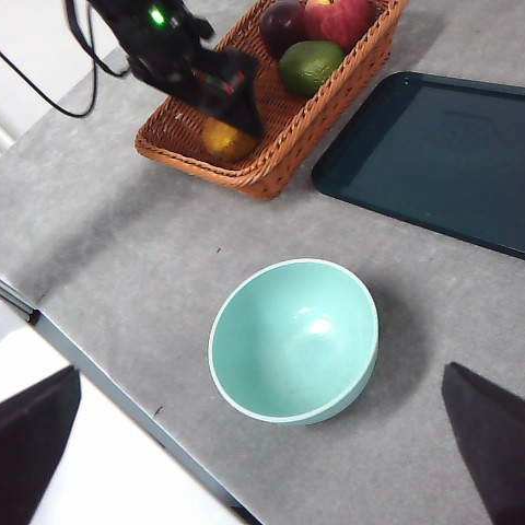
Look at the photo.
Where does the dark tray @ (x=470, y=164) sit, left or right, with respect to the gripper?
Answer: Right
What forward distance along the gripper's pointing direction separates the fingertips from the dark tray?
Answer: 31.2 cm
